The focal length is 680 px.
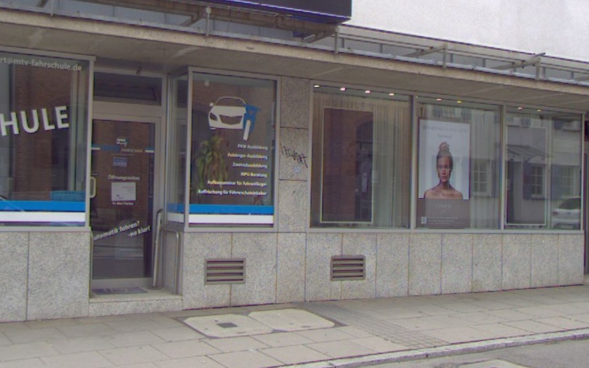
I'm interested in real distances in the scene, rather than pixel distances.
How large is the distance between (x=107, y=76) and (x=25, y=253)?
2.47m

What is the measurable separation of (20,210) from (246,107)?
324cm

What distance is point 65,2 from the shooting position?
690 cm

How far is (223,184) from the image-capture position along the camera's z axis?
374 inches

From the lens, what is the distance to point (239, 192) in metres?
9.03

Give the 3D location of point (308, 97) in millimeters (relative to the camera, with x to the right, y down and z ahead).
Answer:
(177, -1122, 9182)

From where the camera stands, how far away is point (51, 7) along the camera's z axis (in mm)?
6762

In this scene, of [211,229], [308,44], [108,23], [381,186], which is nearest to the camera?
[108,23]

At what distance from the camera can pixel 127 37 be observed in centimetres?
638

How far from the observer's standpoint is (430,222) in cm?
990

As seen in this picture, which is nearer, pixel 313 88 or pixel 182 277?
pixel 182 277

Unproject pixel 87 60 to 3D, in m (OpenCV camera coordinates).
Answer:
(-2.26, -1.29, 7.13)

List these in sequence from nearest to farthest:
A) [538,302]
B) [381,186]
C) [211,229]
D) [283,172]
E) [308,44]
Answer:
1. [308,44]
2. [211,229]
3. [283,172]
4. [538,302]
5. [381,186]

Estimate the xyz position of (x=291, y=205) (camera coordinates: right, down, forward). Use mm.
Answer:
(-60, 258, 8304)

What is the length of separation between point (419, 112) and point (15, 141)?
7637 millimetres

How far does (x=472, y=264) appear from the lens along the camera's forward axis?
979 cm

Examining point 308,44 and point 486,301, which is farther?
point 486,301

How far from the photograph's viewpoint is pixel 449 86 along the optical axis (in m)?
9.29

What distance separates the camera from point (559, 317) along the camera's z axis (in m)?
7.95

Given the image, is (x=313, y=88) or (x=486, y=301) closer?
(x=486, y=301)

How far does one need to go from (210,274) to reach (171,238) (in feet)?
2.05

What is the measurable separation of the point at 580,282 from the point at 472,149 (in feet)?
7.93

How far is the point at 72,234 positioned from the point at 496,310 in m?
4.91
